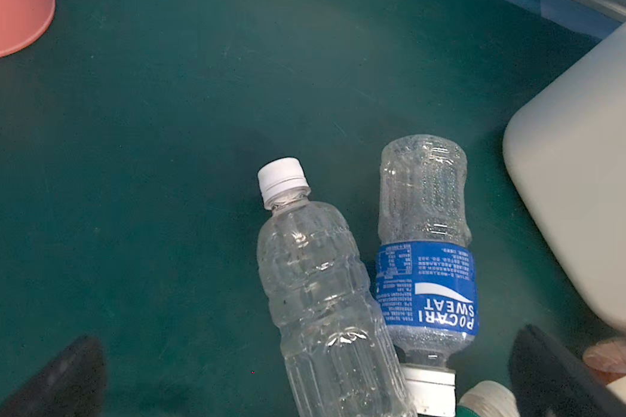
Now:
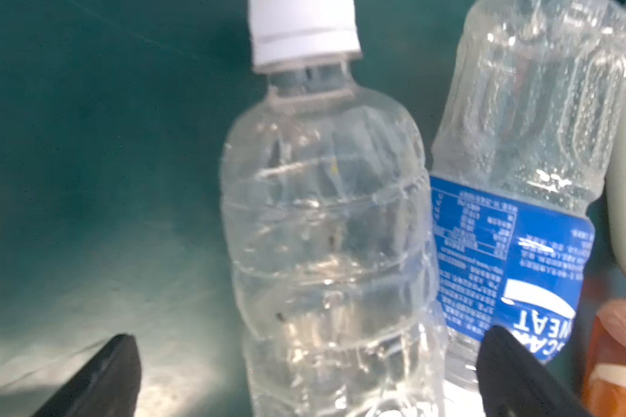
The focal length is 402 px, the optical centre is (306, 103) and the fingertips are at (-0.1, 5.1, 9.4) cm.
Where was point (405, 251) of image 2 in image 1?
[336, 260]
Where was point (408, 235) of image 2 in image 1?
[340, 257]
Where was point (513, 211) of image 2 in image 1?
[409, 247]
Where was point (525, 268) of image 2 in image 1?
[422, 274]
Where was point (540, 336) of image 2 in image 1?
[442, 312]
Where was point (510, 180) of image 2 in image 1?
[409, 233]
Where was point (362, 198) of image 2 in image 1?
[311, 240]
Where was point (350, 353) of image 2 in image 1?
[319, 312]
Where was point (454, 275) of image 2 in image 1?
[391, 293]
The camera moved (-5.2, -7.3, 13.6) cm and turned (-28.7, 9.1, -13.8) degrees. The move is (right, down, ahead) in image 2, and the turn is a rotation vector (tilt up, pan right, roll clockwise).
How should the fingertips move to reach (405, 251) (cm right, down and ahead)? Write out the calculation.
In image 1: (336, 260)
Lens distortion: small
Corrected for the turn = (336, 260) rotated by (28.7, -9.1, 13.8) degrees = (259, 48)
Parallax in y = 48 − 251 = -203 px
Pixels from centre = 48 − 103 = -55 px
Depth = (focal length × move down − pixels from centre × move ahead) / parallax = (402 × (-7.3) − (-55) × 13.6) / (-203) = (-2934.6 − (-748)) / (-203) = -2186.6 / (-203) = 10.8 cm
Right of the camera ≈ 2.6 cm
Down from the camera ≈ 3.7 cm
From the fingertips = (right, down, depth) − fingertips = (2.6, 3.7, 10.8) − (-0.1, 5.1, 9.4) = (2.7, -1.4, 1.4) cm
Between the fingers? no
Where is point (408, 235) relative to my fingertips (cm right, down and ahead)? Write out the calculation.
In image 1: (340, 257)
Lens distortion: small
Corrected for the turn = (340, 257) rotated by (28.7, -9.1, 13.8) degrees = (263, 46)
Parallax in y = 46 − 235 = -189 px
Pixels from centre = 46 − 103 = -57 px
Depth = (focal length × move down − pixels from centre × move ahead) / parallax = (402 × (-7.3) − (-57) × 13.6) / (-189) = (-2934.6 − (-775.2)) / (-189) = -2159.4 / (-189) = 11.4 cm
Right of the camera ≈ 2.9 cm
Down from the camera ≈ 3.5 cm
From the fingertips = (right, down, depth) − fingertips = (2.9, 3.5, 11.4) − (-0.1, 5.1, 9.4) = (3.0, -1.6, 2.0) cm
Between the fingers? no
